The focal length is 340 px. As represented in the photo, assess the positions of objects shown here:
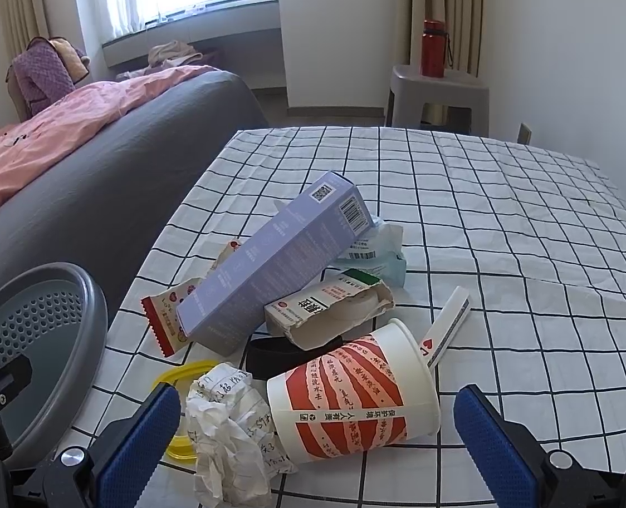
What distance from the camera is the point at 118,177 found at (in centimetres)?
58.0

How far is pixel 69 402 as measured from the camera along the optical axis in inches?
7.49

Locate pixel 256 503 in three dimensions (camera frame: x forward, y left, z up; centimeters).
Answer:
(13.0, 2.8, -11.8)

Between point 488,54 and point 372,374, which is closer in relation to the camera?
point 372,374

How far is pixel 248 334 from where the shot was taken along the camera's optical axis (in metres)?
0.241

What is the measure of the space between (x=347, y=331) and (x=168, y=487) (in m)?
0.171

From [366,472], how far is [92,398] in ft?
0.683

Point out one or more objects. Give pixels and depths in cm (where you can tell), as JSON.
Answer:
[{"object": "small carton", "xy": [323, 307], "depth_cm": 21.5}, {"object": "crumpled paper", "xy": [228, 446], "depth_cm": 13.0}, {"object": "checked tablecloth", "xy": [567, 264], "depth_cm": 29.1}, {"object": "long lilac box", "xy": [273, 264], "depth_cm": 21.9}, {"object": "red snack wrapper", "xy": [165, 319], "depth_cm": 23.7}, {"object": "yellow ring", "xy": [182, 449]}]

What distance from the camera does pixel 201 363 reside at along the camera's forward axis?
0.712ft

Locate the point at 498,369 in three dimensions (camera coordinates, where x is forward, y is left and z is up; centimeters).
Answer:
(21.4, -13.6, -8.2)

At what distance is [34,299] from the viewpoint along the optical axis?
12.80 inches

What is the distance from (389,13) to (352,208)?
1.811 metres

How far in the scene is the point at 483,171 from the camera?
1.454 feet

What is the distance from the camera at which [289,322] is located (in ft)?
0.672

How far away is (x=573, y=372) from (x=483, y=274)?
121 millimetres

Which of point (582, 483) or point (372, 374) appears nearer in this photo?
point (582, 483)

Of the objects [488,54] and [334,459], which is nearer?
[334,459]

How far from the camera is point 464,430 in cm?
9.4
